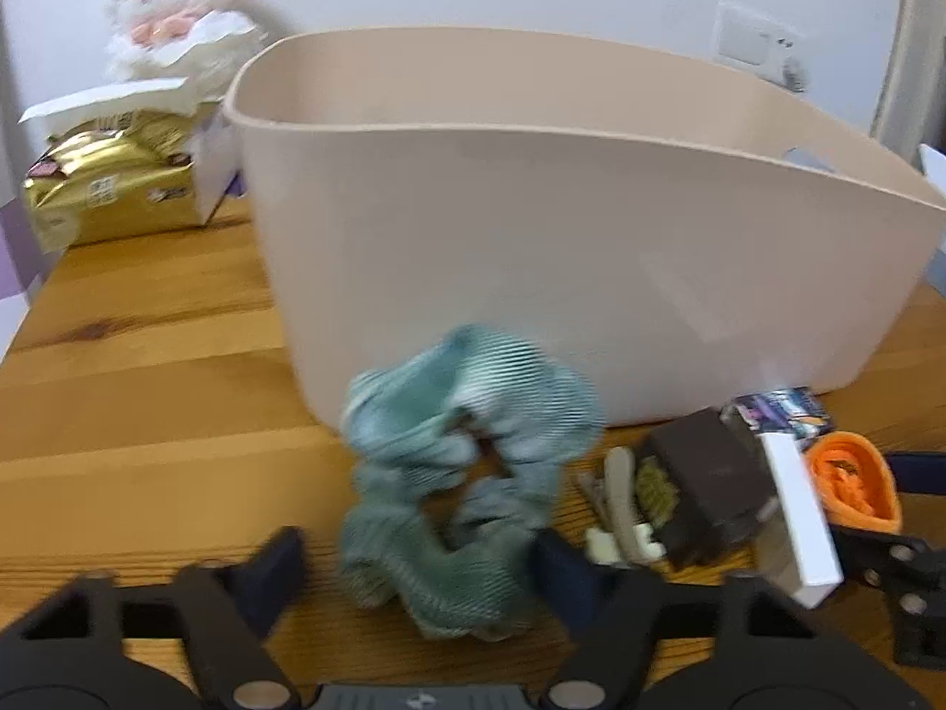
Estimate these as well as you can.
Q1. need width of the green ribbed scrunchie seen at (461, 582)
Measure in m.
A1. 0.061 metres.

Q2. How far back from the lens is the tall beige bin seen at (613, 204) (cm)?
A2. 11.7 centimetres.

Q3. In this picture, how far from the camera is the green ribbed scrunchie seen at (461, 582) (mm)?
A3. 134 millimetres.

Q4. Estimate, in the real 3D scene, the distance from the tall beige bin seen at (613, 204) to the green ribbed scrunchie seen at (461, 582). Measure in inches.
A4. 4.0 inches.

